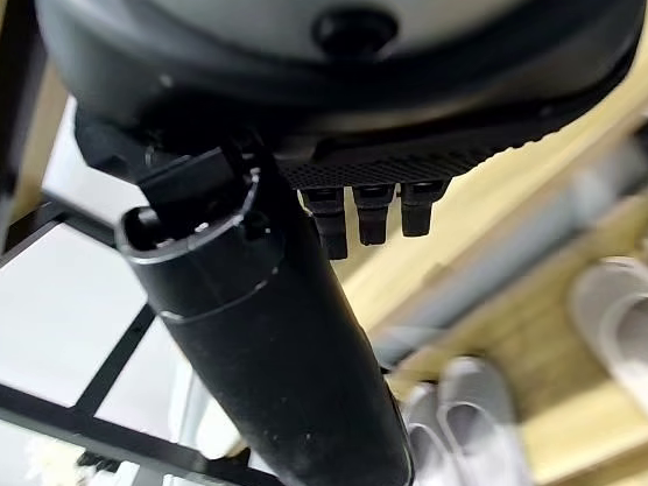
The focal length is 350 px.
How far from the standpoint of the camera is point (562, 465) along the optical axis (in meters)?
0.39

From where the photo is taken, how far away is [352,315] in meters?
0.08

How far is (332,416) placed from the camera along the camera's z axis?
0.238 feet

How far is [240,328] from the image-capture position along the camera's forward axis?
0.206 ft

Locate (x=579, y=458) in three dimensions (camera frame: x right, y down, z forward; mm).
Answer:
(302, 254, 384)

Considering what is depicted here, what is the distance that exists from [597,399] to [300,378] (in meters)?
0.50

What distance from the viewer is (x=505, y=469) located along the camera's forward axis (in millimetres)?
421

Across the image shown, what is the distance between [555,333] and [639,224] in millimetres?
181

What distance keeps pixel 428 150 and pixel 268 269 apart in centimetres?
3.6

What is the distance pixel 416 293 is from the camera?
266 millimetres

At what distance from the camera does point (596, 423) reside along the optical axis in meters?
0.39

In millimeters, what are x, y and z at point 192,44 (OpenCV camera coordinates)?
(-16, -25, 46)

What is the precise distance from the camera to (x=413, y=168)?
72mm

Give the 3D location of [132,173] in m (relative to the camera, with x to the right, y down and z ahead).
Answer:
(-0.031, -0.011, 0.058)

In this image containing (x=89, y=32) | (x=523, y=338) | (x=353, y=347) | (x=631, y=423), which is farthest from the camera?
(x=523, y=338)

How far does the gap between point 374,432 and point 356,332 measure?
2.5 centimetres

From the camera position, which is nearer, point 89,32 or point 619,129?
point 89,32

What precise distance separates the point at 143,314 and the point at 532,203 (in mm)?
514

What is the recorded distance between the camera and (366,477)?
0.267 feet

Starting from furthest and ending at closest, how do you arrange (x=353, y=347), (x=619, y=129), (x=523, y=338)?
(x=523, y=338) > (x=619, y=129) > (x=353, y=347)

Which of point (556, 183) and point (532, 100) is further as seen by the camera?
point (556, 183)

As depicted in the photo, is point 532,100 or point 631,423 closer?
point 532,100
